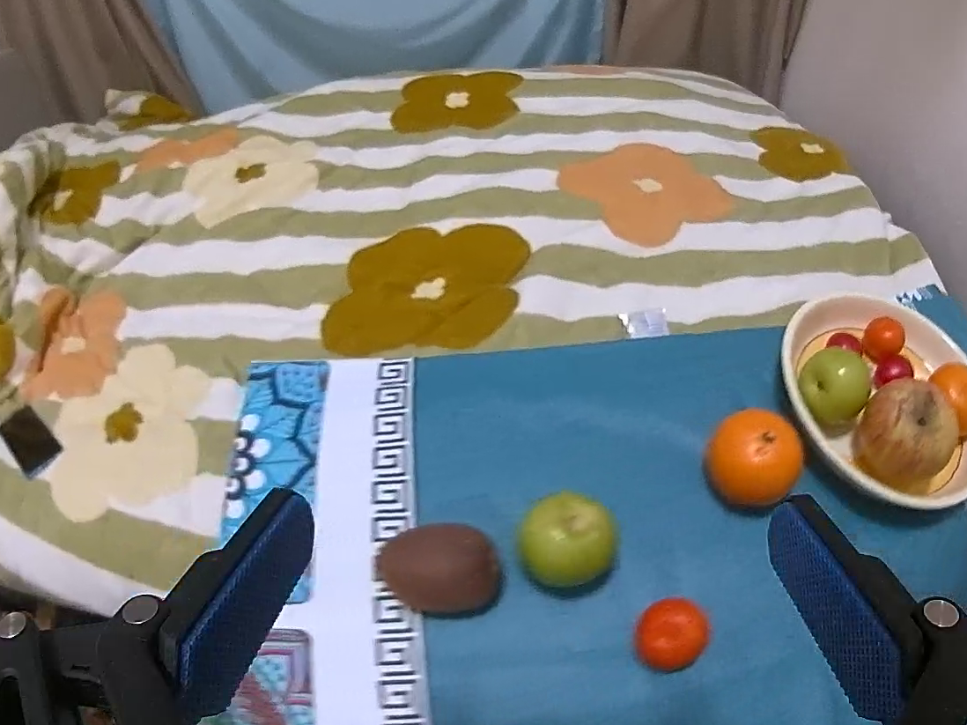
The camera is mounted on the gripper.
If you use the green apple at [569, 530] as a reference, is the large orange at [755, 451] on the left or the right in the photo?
right

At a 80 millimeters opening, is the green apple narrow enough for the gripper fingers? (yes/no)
yes

